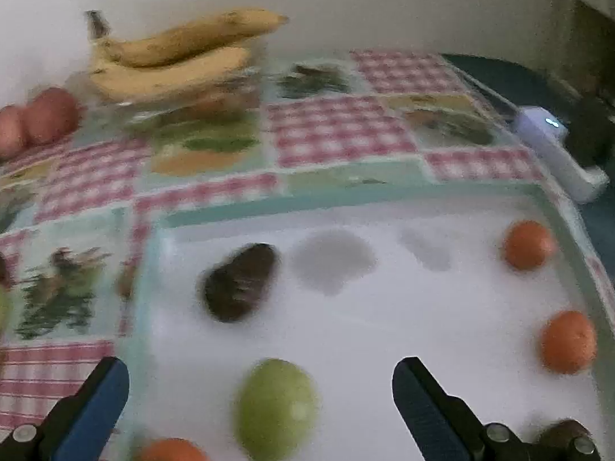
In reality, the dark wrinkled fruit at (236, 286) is 1.2 inches wide.
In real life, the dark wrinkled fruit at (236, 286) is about 2.0 inches long.
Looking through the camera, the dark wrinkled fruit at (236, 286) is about 7.4 inches away.
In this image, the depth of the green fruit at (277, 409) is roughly 5.8 inches.
